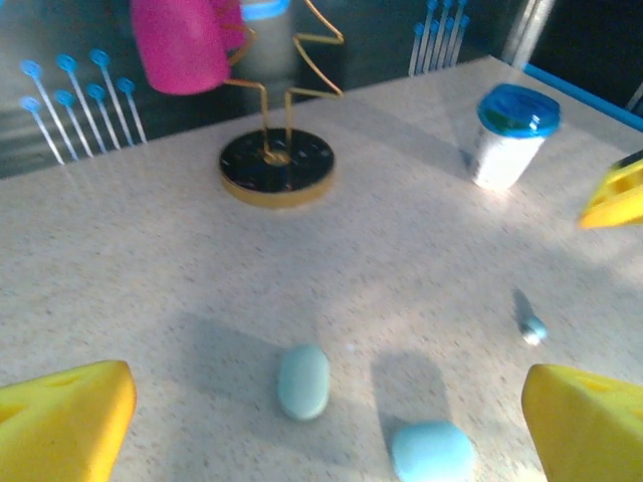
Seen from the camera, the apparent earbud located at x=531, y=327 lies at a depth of 374 mm.
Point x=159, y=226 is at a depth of 457 mm.
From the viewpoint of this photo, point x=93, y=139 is 533 mm away.
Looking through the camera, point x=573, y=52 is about 763 mm away.
